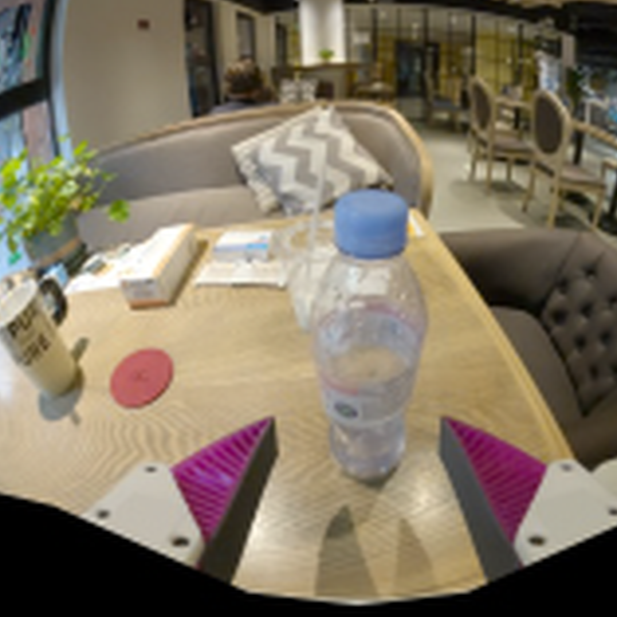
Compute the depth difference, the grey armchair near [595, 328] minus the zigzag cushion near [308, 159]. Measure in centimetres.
Roughly -63.7 cm.
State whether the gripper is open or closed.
It is open.
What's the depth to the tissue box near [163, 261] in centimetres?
It's roughly 47.0 cm from the lens.
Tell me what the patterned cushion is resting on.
The patterned cushion is on the sofa behind the table.
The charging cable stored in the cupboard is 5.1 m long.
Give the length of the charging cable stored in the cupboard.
5.1 m
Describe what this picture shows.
A gripper reaches over a wooden table holding a bottle, a mug, a coaster and a plant, in a café-like room with sofas and chairs.
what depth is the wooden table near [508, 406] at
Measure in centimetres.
That's 28.6 cm.
